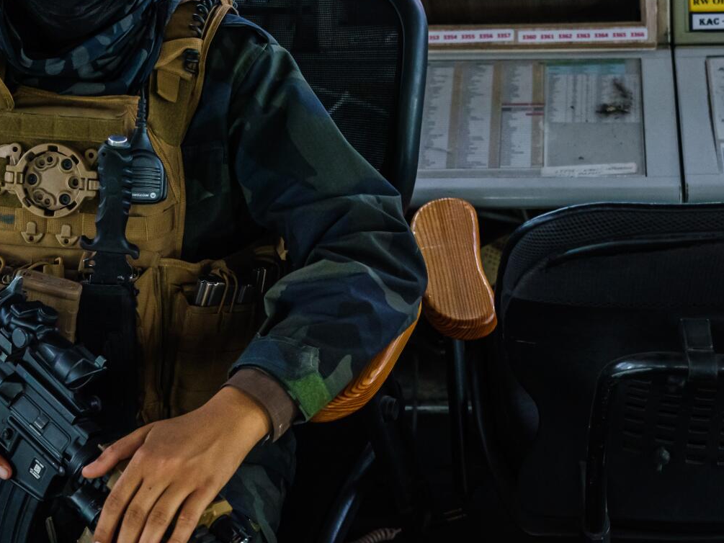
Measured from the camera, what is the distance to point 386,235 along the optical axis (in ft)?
3.35

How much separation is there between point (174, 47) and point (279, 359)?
0.35 m

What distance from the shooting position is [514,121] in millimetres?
1956

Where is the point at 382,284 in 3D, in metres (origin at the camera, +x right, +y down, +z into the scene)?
(0.02, 0.01, 0.98)

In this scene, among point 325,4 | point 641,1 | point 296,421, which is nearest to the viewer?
point 296,421

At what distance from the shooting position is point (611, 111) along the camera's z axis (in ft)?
6.35

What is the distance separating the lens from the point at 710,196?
5.80 ft

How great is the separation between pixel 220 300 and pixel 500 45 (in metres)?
1.20

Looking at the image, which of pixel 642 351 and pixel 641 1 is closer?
pixel 642 351

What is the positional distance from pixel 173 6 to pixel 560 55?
112 centimetres

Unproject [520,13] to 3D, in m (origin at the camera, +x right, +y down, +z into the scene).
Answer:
(0.32, -0.52, 2.18)

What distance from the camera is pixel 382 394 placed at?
50.3 inches

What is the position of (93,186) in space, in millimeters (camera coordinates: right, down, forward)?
(-257, -82, 1075)

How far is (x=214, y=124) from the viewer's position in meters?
1.10

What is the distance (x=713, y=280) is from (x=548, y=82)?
1179 millimetres

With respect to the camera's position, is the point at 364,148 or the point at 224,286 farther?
the point at 364,148

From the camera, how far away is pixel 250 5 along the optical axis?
1367 mm

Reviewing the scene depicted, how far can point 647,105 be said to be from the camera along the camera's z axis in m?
1.93

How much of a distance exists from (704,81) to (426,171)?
0.55m

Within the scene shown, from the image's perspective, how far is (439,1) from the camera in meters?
2.15

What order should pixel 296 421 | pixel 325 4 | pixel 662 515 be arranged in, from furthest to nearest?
pixel 325 4
pixel 662 515
pixel 296 421

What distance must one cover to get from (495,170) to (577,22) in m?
0.45

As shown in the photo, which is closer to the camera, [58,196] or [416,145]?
[58,196]
